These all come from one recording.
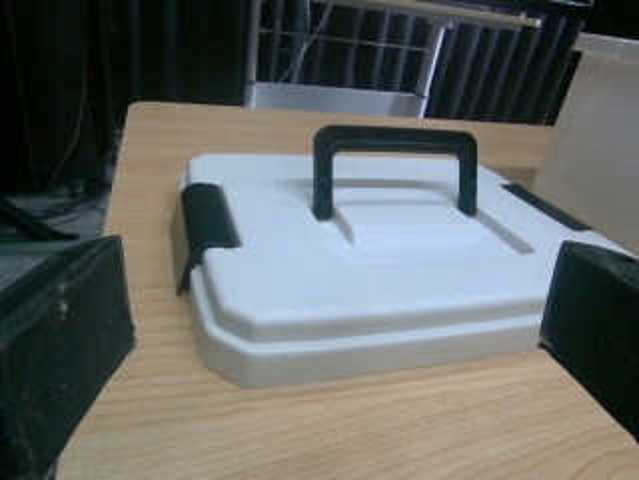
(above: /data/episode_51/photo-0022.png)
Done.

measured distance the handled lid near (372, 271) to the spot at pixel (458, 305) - 3.8 cm
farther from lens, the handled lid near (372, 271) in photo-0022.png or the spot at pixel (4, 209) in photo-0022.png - the spot at pixel (4, 209) in photo-0022.png
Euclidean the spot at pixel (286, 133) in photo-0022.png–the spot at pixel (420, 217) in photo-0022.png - 25.0 cm
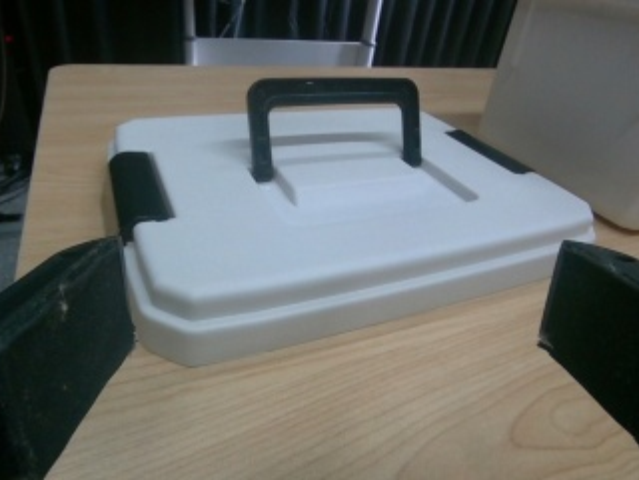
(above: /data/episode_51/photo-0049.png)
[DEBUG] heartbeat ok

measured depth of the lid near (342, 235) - 18.6 cm
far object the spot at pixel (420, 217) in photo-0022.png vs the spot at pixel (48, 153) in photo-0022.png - the spot at pixel (48, 153) in photo-0022.png
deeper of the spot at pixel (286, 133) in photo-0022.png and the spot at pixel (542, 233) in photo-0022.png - the spot at pixel (286, 133) in photo-0022.png
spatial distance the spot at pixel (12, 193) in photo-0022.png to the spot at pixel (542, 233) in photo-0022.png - 171.0 cm
